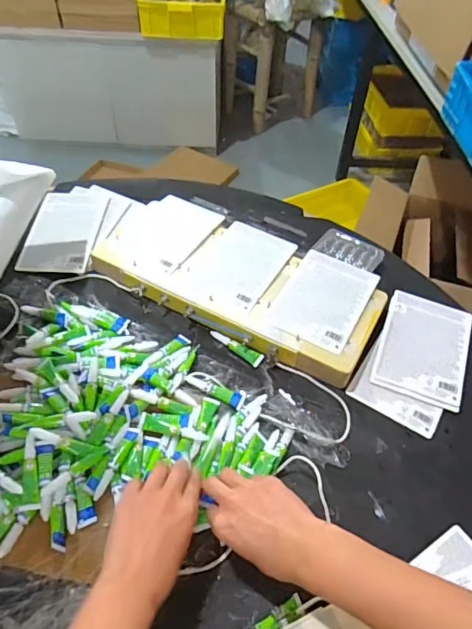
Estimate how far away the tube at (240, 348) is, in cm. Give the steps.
Endpoints: (209, 333), (262, 362)
Real size ~ 8.3 cm
Size in the image = sqrt((262 - 209)**2 + (362 - 333)**2) = 60 px
Focal length ~ 460 px
Depth = focal length * real size / size in the image = 460 * 8.3 / 60 = 63.6 cm
